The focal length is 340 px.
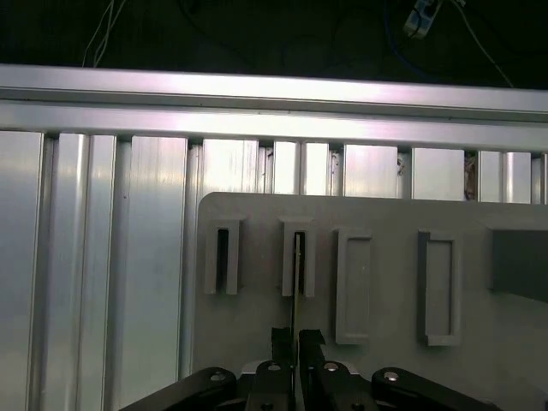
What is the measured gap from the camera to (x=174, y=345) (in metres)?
0.184

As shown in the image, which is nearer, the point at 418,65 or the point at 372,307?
the point at 372,307

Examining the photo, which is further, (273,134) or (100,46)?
(100,46)

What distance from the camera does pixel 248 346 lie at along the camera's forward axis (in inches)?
7.04

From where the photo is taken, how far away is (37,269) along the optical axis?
18.4 cm

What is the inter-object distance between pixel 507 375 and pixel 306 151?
6.48 inches

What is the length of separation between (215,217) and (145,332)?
74 millimetres

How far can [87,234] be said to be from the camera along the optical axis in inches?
7.34

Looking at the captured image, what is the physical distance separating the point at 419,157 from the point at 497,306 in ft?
0.305

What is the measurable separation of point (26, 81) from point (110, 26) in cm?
104.3

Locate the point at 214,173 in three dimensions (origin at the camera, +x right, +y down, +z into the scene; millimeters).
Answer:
(-32, -21, 190)

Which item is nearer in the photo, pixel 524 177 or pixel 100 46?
pixel 524 177

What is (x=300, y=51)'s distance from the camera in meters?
1.042

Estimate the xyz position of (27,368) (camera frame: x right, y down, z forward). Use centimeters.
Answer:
(-13.2, 8.5, 18.0)

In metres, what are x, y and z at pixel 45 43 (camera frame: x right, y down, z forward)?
(-0.692, -0.511, 1.024)

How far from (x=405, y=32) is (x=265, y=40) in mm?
443

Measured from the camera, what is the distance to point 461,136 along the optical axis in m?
0.196

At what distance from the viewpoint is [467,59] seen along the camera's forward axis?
3.485ft

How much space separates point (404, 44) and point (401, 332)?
1.106 m

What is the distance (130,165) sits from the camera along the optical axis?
0.191m

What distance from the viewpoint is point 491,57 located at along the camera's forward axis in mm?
1066
